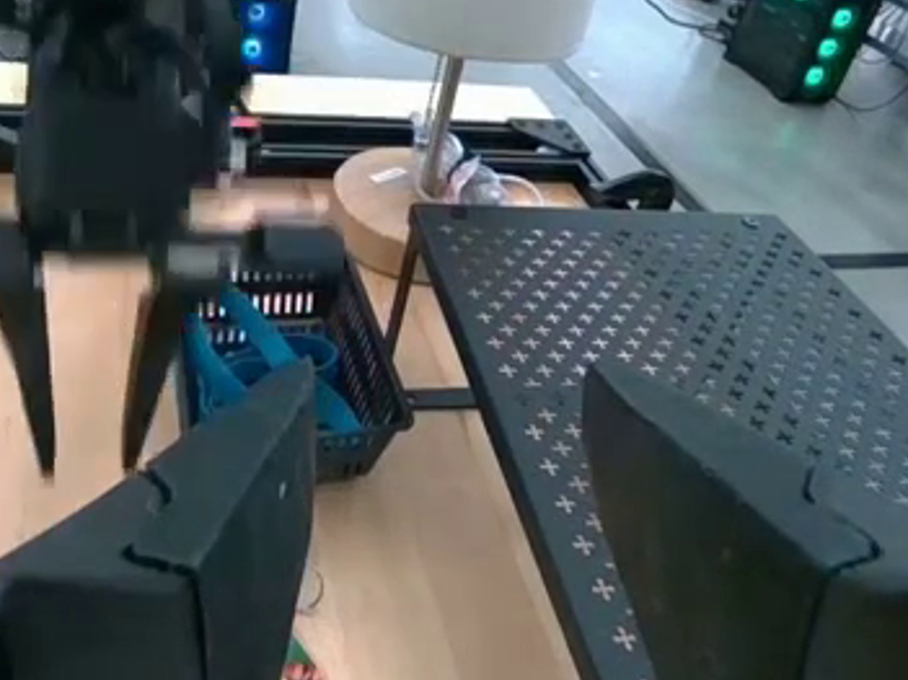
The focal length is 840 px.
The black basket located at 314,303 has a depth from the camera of 532 mm.
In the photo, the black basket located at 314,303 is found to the left of the gripper.
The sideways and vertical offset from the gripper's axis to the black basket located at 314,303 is 54 mm left and 159 mm down.
